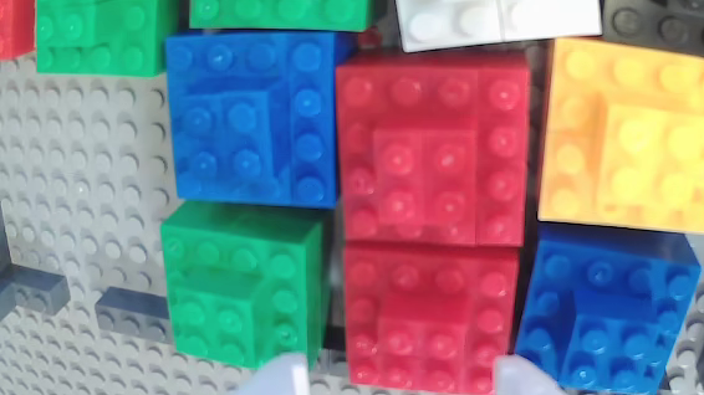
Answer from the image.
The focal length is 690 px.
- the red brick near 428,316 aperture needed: 1.2 inches
